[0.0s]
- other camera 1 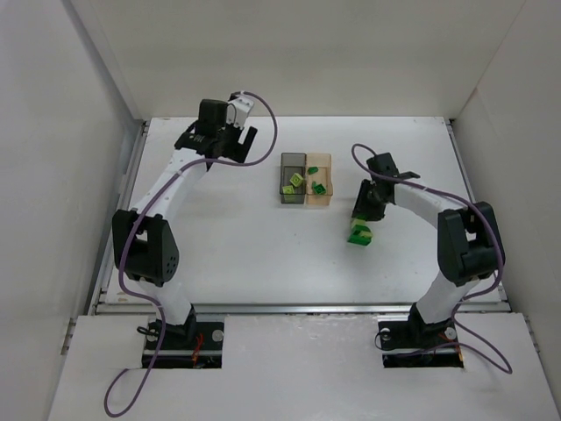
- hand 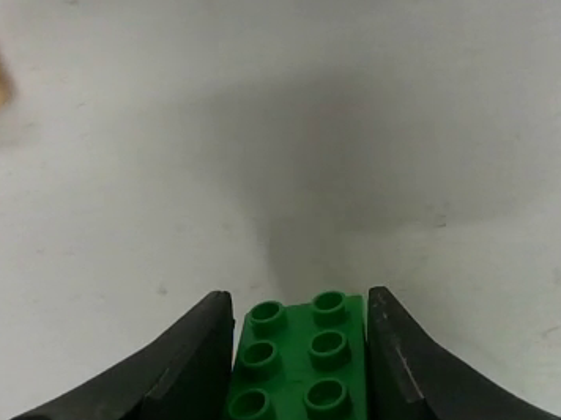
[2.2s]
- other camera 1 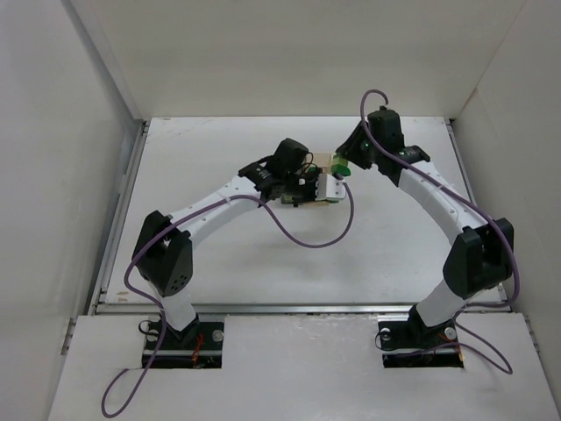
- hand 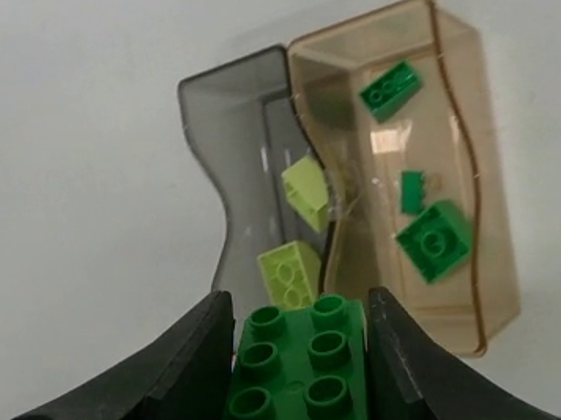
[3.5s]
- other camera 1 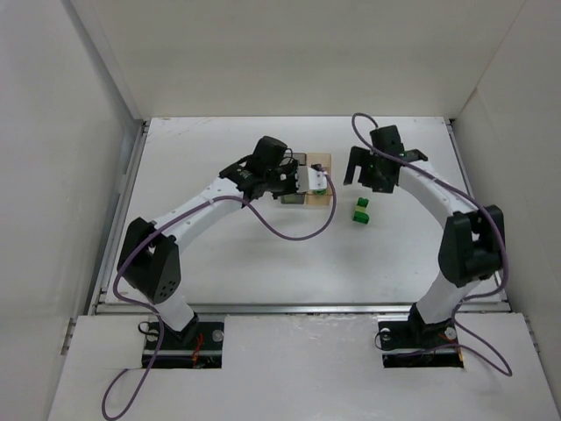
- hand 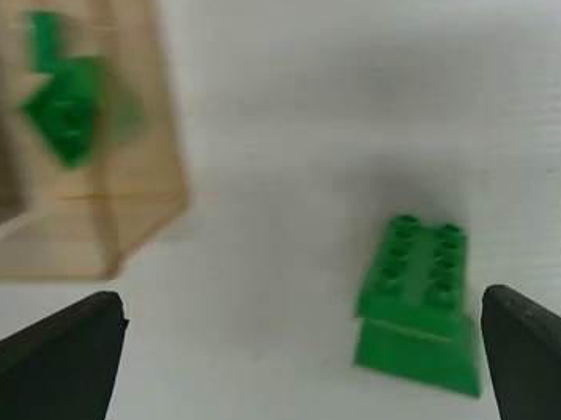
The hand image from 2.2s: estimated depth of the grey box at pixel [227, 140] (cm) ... 38.8
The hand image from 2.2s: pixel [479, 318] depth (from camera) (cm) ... 25.9
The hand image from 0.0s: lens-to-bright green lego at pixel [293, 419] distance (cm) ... 11.5
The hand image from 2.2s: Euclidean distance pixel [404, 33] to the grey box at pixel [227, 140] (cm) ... 13.0
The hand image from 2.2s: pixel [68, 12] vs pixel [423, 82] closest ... pixel [423, 82]
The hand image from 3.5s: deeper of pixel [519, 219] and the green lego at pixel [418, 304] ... pixel [519, 219]
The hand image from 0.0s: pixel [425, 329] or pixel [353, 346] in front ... pixel [353, 346]
